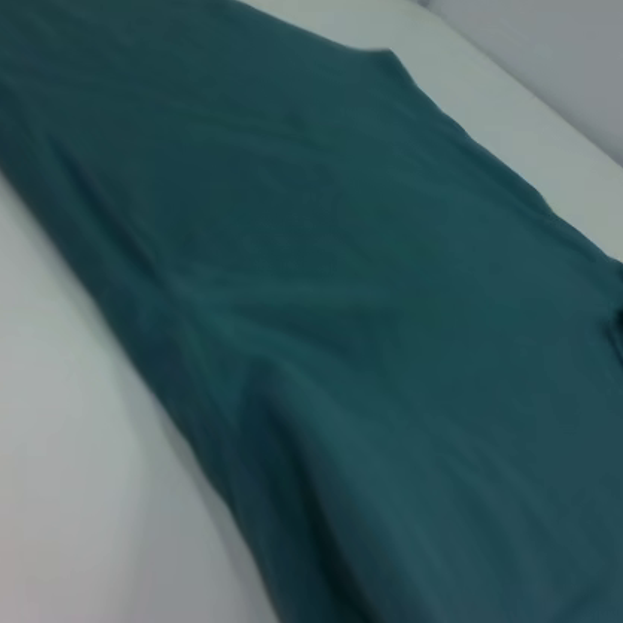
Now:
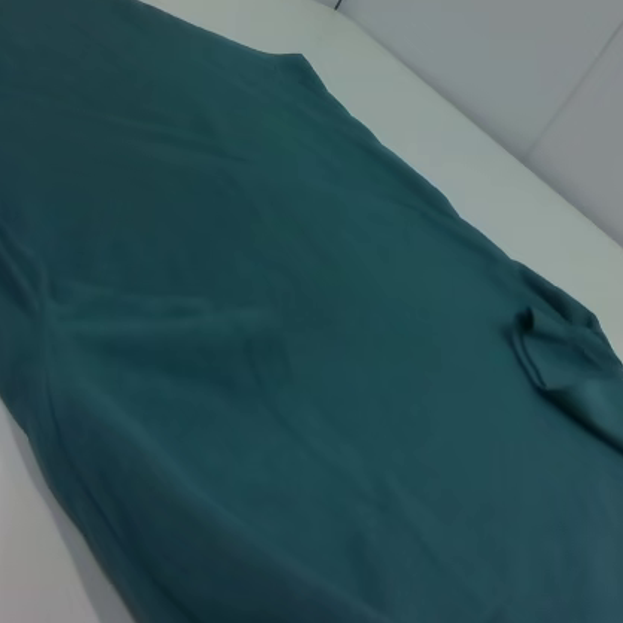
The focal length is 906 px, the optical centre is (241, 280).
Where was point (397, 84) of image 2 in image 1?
[484, 81]
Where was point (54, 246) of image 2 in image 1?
[172, 230]
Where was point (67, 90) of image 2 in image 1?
[174, 82]
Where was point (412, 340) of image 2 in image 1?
[513, 333]
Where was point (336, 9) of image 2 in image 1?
[422, 6]
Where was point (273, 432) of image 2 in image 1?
[385, 414]
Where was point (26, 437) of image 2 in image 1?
[158, 406]
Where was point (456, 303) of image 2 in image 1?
[555, 298]
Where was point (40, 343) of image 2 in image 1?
[167, 320]
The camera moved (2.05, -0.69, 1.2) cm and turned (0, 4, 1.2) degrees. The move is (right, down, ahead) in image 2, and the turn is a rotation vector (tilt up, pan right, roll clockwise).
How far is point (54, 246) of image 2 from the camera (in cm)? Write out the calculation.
Match in image 1: (172, 230)
Lens distortion: small
With the camera's turn undone = (172, 230) rotated by (0, -4, -1.2) degrees = (107, 232)
Parallax in x = 107 - 54 = 53 px
Pixels from centre = 107 - 241 = -134 px
Depth = (focal length * move right - pixels from centre * move ahead) / parallax = (906 * 2.05 - (-134) * 1.2) / 53 = (1857.3 - (-160.8)) / 53 = 2018.1 / 53 = 38.1 cm
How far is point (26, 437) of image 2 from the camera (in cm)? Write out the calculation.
Match in image 1: (158, 406)
Lens distortion: small
With the camera's turn undone = (158, 406) rotated by (0, -4, -1.2) degrees = (96, 410)
Parallax in x = 96 - 26 = 70 px
Pixels from centre = 96 - 241 = -145 px
Depth = (focal length * move right - pixels from centre * move ahead) / parallax = (906 * 2.05 - (-145) * 1.2) / 70 = (1857.3 - (-174)) / 70 = 2031.3 / 70 = 29.0 cm
